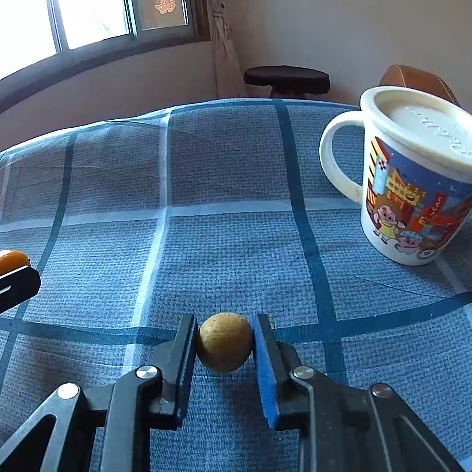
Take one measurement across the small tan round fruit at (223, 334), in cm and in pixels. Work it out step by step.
True span ≈ 2.7 cm
Opposite edges: (221, 312), (227, 373)
Span in the image = √((227 - 221)² + (373 - 312)²) = 61 px
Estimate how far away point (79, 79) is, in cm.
97.6
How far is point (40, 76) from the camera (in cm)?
80.9
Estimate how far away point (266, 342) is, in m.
0.095
